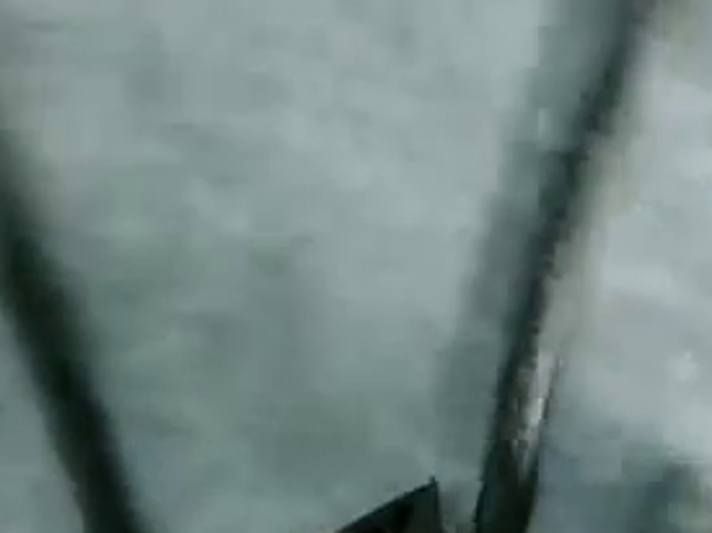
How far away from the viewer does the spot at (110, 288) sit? 9 cm
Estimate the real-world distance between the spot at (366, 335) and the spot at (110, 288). 2 cm
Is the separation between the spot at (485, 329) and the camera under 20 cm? yes
